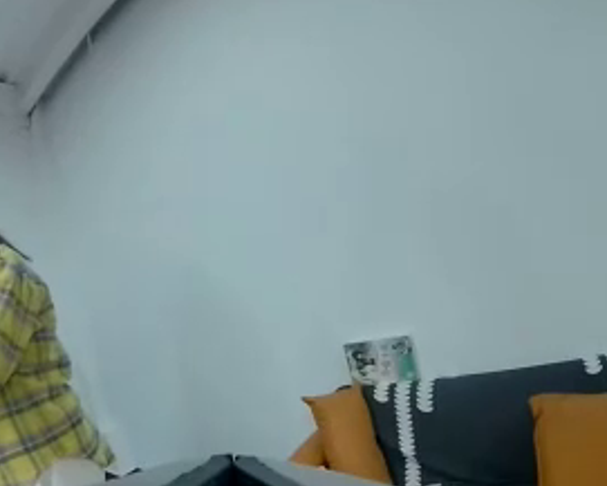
Question: Range to the spot at (x=290, y=211)? Measure in feet. A rough figure will do. Digits only.
Answer: 4

Question: Give an estimate of the distance between the spot at (x=88, y=399) and the spot at (x=236, y=386). Measure in feet. A rough figure will do. Digits only.
Answer: 4

Question: Compared with the spot at (x=514, y=281), is the spot at (x=75, y=220) closer to the camera? Yes or no?
Answer: No.

